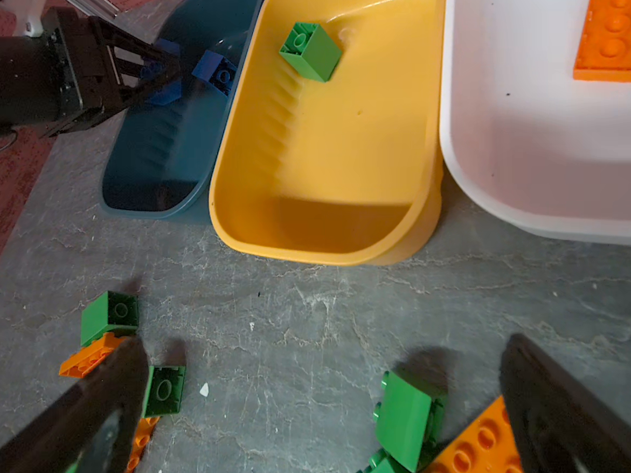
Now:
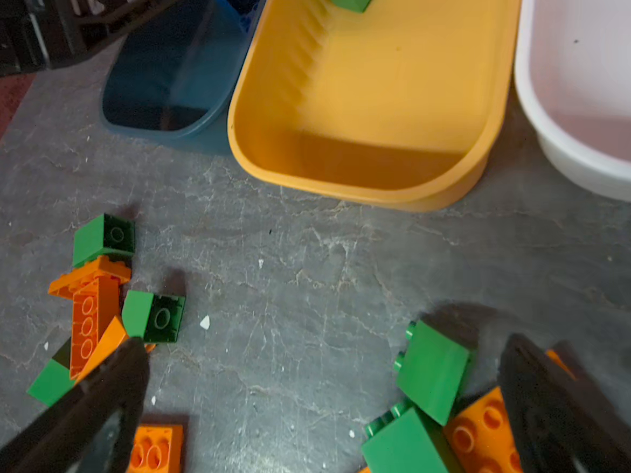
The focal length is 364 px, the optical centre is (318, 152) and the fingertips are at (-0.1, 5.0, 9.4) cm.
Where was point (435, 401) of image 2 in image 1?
[406, 450]
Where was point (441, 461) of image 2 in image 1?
out of view
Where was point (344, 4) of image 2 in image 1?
[310, 76]
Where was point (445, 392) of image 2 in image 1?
[414, 441]
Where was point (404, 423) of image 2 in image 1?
out of view
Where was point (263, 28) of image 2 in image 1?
[236, 108]
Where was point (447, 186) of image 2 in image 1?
[397, 241]
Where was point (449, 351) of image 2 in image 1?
[415, 400]
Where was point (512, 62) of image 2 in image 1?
[437, 128]
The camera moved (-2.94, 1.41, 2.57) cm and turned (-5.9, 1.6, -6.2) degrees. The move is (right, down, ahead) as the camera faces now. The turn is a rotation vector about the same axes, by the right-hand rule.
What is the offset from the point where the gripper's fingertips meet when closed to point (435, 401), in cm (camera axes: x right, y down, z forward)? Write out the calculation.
Match in image 1: (406, 450)
Lens distortion: small
Corrected for the turn = (406, 450) rotated by (5.9, -1.6, 6.2) degrees = (361, 397)
Parallax in x = 361 − 435 = -74 px
Pixels from centre = 361 − 318 = 43 px
Depth = (focal length × move right − pixels from centre × move ahead) ÷ parallax = (364 × (-2.94) − 43 × 2.57) ÷ (-74) = (-1070.16 − 110.51) ÷ (-74) = -1180.67 ÷ (-74) = 16.0 cm
Right of the camera ≈ 5.1 cm
Down from the camera ≈ 10.3 cm
Offset = (right, down, depth) − fingertips = (5.1, 10.3, 16.0) − (-0.1, 5.0, 9.4) = (5.2, 5.3, 6.6) cm
Between the fingers? no
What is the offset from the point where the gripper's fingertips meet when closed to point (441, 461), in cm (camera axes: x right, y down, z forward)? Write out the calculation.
Match in image 1: out of view, so can't triangulate
Depth ≈ 15.3 cm
Right of the camera ≈ 5.2 cm
Down from the camera ≈ 12.2 cm
Offset = (right, down, depth) − fingertips = (5.2, 12.2, 15.3) − (-0.1, 5.0, 9.4) = (5.3, 7.2, 5.9) cm
Between the fingers? no
